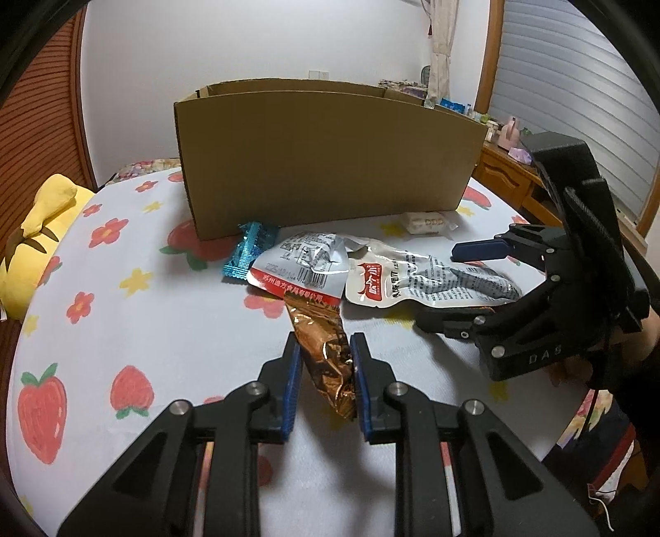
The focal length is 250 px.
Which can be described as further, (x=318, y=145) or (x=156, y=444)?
(x=318, y=145)

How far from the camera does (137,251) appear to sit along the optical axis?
0.187m

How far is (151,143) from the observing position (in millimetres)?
1431

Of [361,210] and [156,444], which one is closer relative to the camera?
[156,444]

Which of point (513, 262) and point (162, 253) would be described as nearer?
point (162, 253)

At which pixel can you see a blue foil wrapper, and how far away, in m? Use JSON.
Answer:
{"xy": [250, 252], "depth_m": 0.180}

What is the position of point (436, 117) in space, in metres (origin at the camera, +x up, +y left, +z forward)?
(0.143, -0.099, 0.184)

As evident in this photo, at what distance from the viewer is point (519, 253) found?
0.161m

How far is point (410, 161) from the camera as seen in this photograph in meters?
0.216

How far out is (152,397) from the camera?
4.22 inches

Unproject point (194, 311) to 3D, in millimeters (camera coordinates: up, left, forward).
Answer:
(-25, 91, 154)

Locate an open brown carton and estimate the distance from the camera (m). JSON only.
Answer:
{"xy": [330, 165], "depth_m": 0.194}

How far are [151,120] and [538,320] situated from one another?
7.340 ft

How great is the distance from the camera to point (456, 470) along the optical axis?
5.3 cm

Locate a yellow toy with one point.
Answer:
(37, 248)

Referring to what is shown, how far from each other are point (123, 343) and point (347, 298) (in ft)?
0.524

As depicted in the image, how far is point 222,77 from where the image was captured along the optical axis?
1328mm

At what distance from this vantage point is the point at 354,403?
0.312 feet

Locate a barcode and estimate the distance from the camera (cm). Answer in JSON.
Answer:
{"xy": [315, 279], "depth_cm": 17.1}

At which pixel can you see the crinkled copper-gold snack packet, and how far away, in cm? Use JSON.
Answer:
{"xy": [328, 355], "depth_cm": 10.5}

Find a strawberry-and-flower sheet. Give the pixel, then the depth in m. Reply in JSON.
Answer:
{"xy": [124, 314], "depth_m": 0.141}

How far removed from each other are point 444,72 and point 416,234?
2148mm

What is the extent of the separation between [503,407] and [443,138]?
0.237 m
